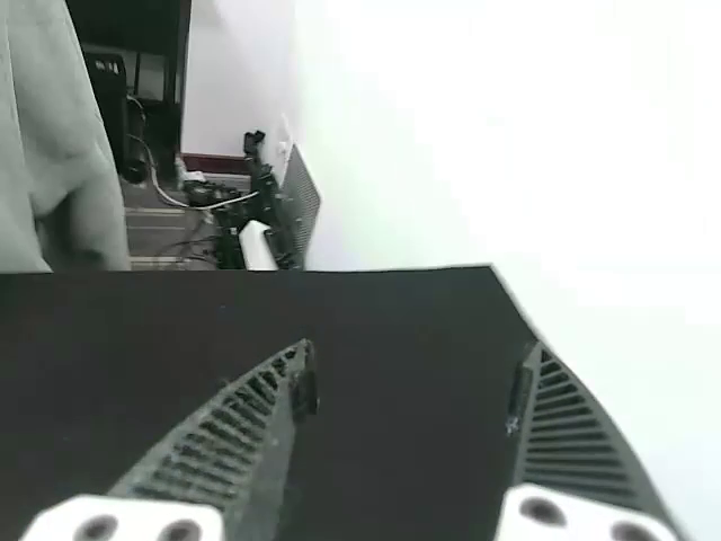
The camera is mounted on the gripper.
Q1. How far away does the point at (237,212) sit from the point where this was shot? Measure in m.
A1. Roughly 1.538 m.

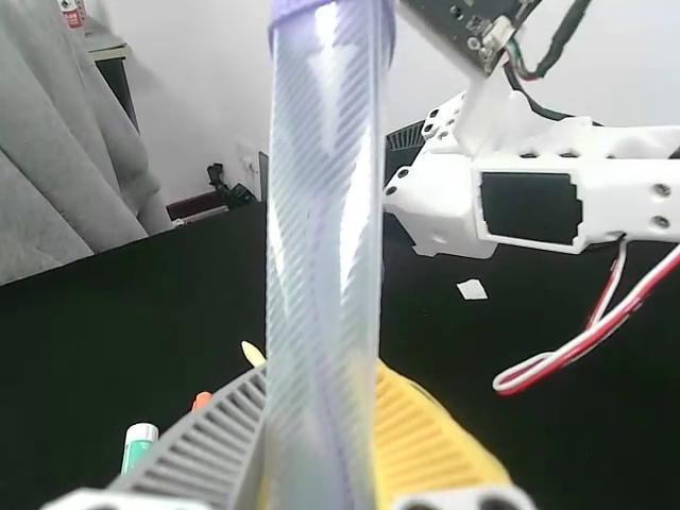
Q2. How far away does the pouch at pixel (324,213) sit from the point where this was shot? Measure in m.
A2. Roughly 0.130 m.

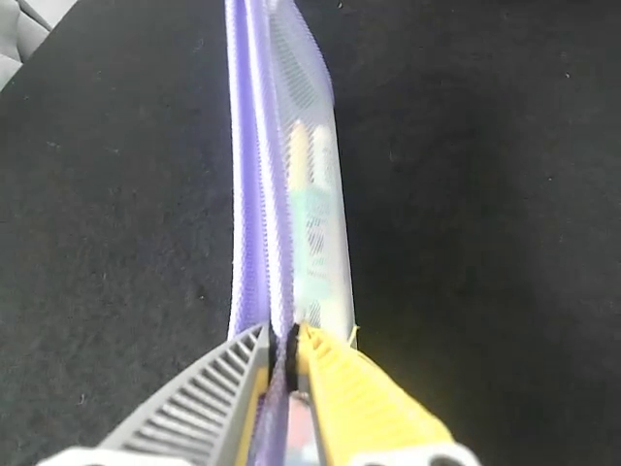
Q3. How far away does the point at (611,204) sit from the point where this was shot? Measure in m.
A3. Roughly 0.215 m.

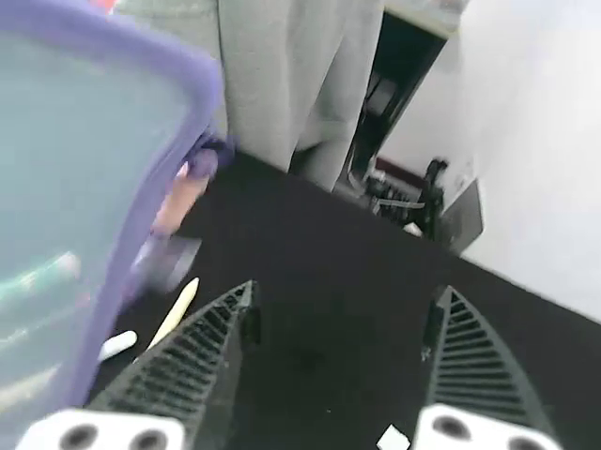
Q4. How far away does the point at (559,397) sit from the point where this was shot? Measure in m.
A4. Roughly 0.414 m.

